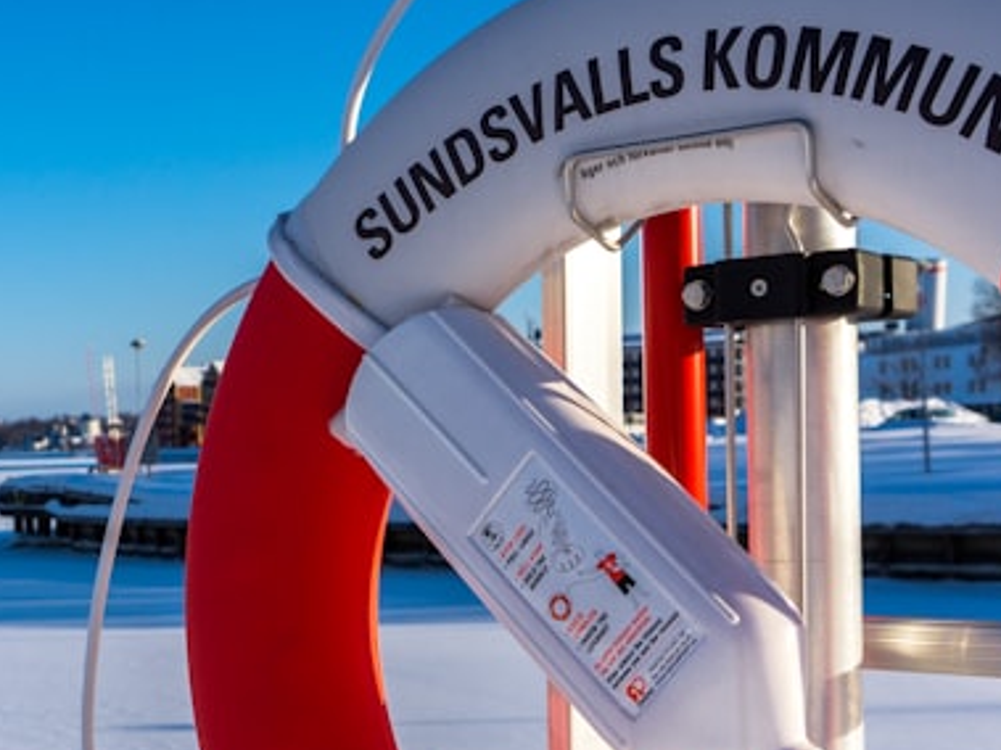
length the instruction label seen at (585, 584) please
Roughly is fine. ~123 millimetres
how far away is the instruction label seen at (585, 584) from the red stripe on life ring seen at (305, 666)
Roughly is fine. ~247 millimetres
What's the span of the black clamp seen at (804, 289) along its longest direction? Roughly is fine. ~132 millimetres
